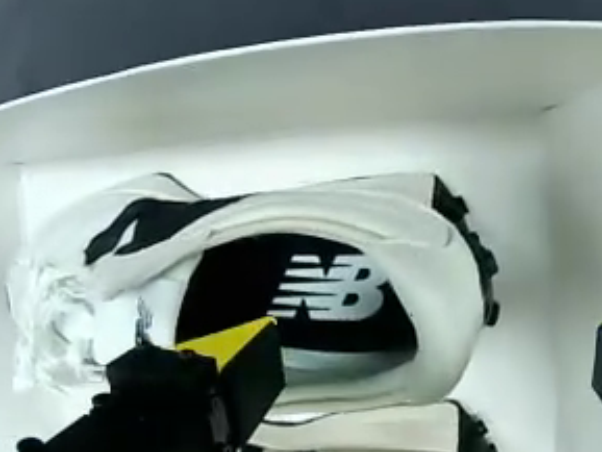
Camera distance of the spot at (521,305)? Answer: Somewhere near 205 millimeters.
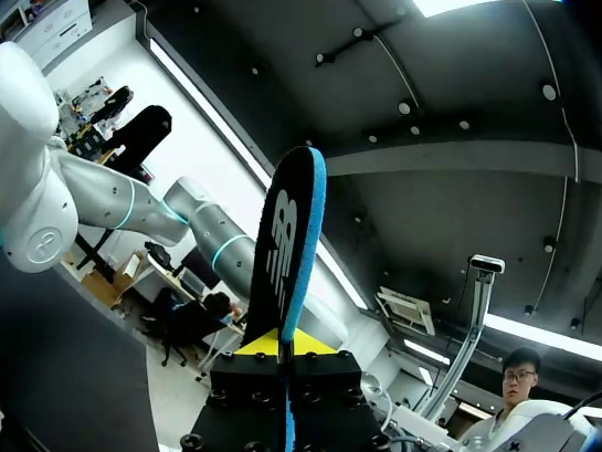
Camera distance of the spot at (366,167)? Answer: Somewhere near 2436 millimeters.
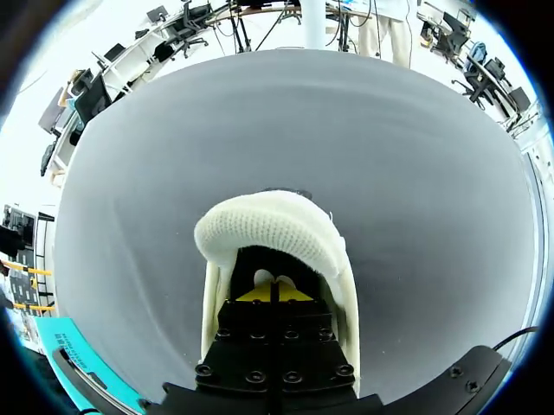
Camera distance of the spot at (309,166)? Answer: Somewhere near 173 millimeters.
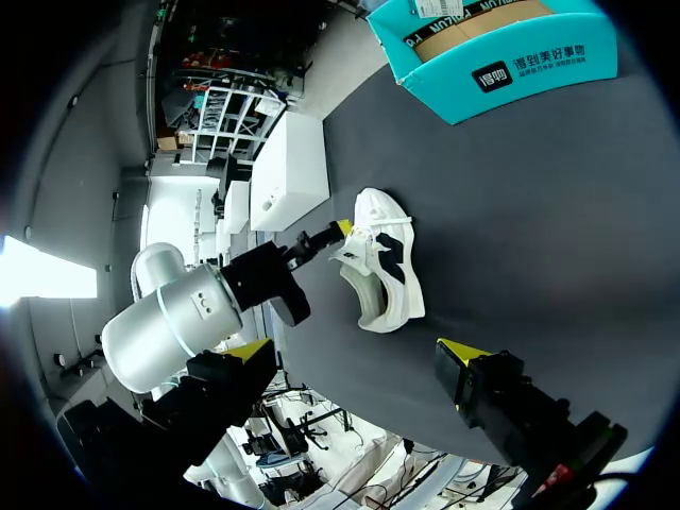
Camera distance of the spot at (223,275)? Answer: Somewhere near 230 millimeters.
